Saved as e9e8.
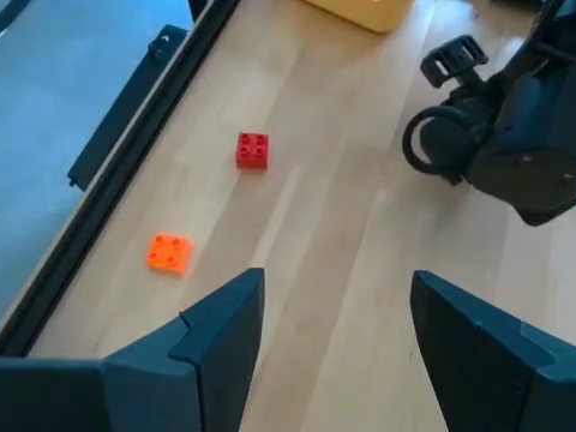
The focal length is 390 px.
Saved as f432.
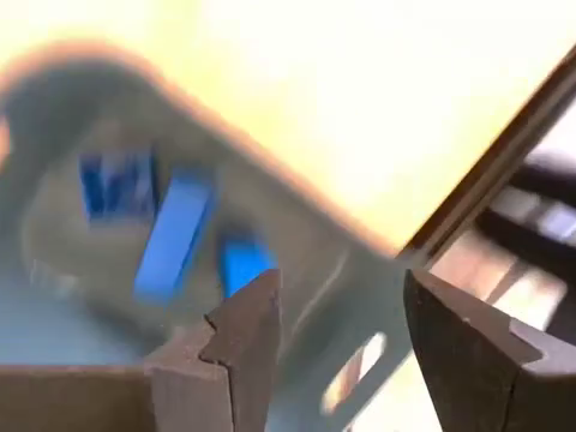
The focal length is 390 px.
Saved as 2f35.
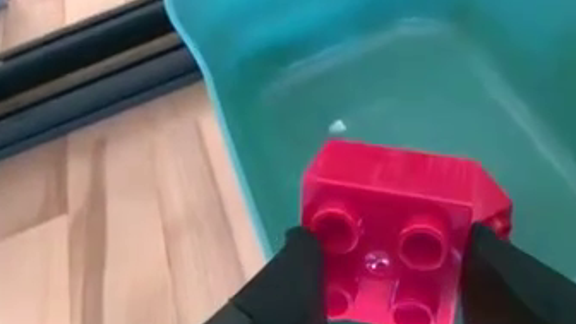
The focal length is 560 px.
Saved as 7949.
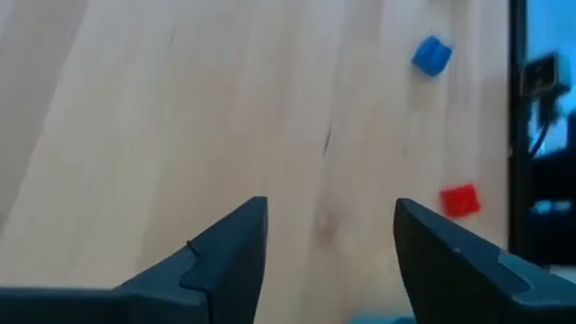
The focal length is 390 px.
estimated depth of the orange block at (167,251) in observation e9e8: 36 centimetres
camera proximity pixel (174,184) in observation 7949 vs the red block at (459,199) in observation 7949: pixel (174,184) in observation 7949
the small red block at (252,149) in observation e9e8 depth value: 41 centimetres
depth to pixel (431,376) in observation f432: 8 centimetres
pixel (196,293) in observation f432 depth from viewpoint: 25 centimetres
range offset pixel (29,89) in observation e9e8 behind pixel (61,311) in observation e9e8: 117 centimetres
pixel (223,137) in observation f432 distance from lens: 22 centimetres
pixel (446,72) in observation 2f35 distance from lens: 27 centimetres
